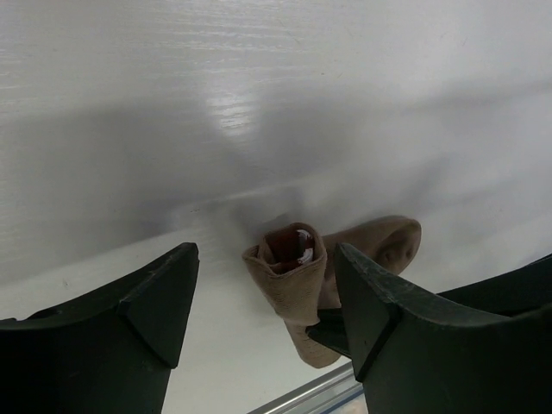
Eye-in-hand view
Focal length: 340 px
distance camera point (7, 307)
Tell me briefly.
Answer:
Estimated at 141 mm.
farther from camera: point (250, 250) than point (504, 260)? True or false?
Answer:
False.
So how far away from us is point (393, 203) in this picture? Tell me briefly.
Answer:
Somewhere near 236 mm.
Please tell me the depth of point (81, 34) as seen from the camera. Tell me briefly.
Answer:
Somewhere near 107 mm.
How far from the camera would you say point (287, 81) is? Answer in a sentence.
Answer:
It's about 150 mm away.
